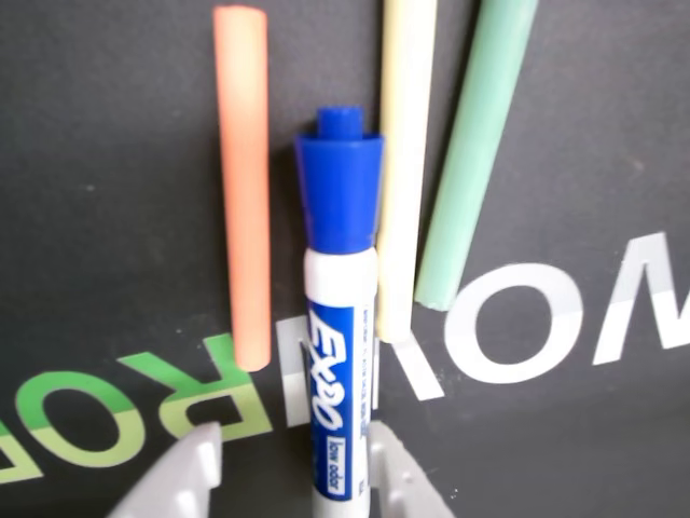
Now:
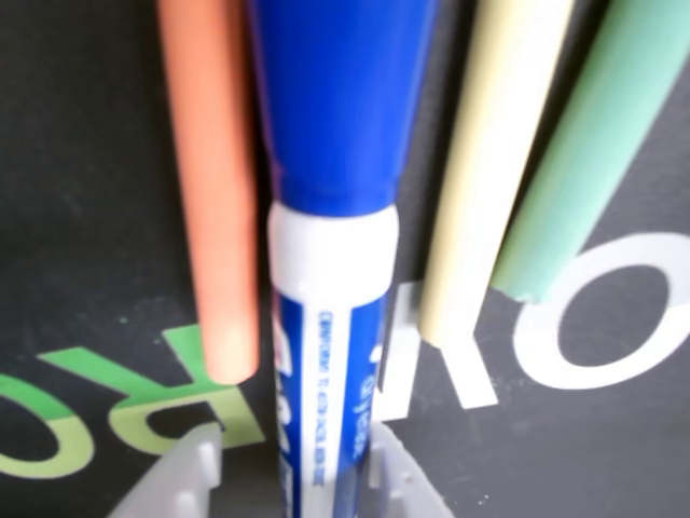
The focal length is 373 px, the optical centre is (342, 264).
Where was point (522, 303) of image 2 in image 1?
[445, 313]
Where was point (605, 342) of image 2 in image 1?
[513, 344]
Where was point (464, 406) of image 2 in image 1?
[419, 398]
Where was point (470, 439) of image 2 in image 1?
[430, 429]
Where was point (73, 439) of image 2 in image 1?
[130, 430]
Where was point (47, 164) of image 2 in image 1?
[145, 232]
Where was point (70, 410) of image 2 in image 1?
[132, 404]
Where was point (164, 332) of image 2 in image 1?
[204, 340]
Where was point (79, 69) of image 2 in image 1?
[169, 181]
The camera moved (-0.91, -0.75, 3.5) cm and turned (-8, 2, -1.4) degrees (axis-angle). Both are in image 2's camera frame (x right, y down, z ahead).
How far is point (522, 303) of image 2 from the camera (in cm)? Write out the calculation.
Same point in image 1: (445, 313)
Lens distortion: small
Without the rotation = (445, 313) rotated by (8, -2, 1.4) degrees = (430, 263)
Parallax in x = 430 - 522 = -92 px
Pixels from centre = 430 - 342 = 88 px
Depth = (focal length * move right - pixels from centre * move ahead) / parallax = (373 * (-0.91) - 88 * 3.5) / (-92) = (-339.43 - 308) / (-92) = -647.43 / (-92) = 7.0 cm
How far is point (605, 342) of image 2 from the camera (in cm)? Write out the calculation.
Same point in image 1: (513, 344)
Lens distortion: small
Without the rotation = (513, 344) rotated by (8, -2, 1.4) degrees = (493, 294)
Parallax in x = 493 - 605 = -112 px
Pixels from centre = 493 - 342 = 151 px
Depth = (focal length * move right - pixels from centre * move ahead) / parallax = (373 * (-0.91) - 151 * 3.5) / (-112) = (-339.43 - 528.5) / (-112) = -867.93 / (-112) = 7.7 cm
